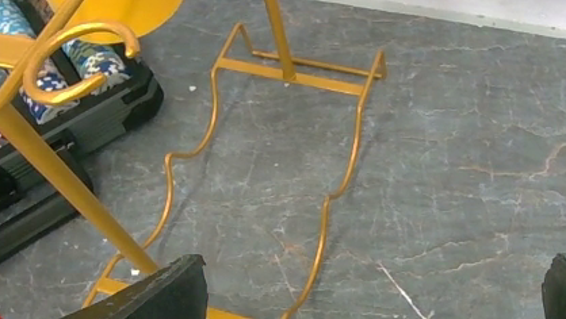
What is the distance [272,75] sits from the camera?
61.0 centimetres

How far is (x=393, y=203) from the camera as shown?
51.5 centimetres

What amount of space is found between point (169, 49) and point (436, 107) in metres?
0.30

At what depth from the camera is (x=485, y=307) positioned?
1.463 ft

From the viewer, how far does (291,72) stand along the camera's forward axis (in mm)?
597

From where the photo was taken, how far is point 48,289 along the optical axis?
21.04 inches

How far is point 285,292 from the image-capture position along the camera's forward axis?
48.8 cm

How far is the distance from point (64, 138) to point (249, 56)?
20.2 centimetres

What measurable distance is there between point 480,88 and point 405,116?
0.268 feet

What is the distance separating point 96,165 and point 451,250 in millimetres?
348

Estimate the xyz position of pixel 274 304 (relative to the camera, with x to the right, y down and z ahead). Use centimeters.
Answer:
(-0.6, 12.0, 48.5)

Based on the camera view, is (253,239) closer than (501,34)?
Yes

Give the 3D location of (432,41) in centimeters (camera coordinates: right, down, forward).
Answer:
(15.9, -12.5, 61.0)

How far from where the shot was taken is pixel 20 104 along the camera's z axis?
58.2cm

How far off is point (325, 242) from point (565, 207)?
213mm

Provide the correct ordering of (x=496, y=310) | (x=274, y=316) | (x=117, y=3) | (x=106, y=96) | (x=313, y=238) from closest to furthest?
1. (x=117, y=3)
2. (x=496, y=310)
3. (x=274, y=316)
4. (x=313, y=238)
5. (x=106, y=96)

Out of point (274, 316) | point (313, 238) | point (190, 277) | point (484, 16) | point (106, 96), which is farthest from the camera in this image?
point (484, 16)

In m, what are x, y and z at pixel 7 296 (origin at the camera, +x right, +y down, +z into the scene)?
(-0.233, 0.119, 0.539)

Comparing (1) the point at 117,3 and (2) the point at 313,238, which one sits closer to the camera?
(1) the point at 117,3

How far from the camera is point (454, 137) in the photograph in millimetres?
540

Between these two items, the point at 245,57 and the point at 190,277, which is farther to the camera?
the point at 245,57

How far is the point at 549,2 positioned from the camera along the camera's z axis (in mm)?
588
